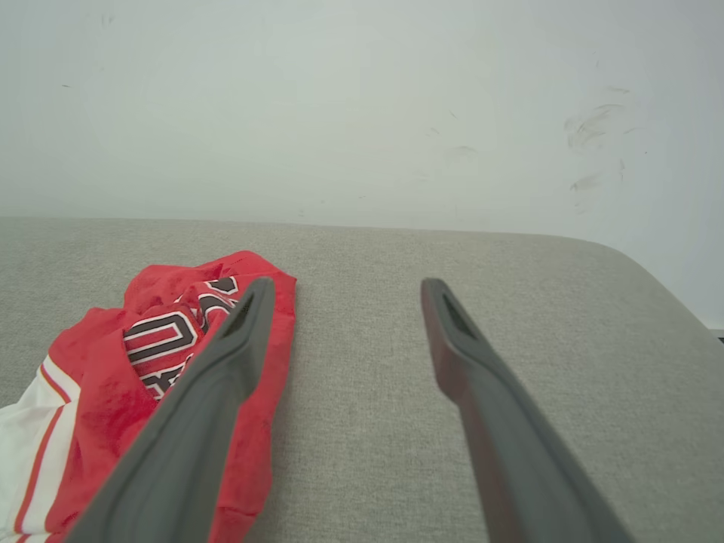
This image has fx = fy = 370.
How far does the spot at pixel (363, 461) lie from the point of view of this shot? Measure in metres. 0.229
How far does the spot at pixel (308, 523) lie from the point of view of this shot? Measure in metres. 0.201
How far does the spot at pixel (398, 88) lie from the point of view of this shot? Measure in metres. 0.549
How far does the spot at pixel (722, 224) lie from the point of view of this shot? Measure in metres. 0.646
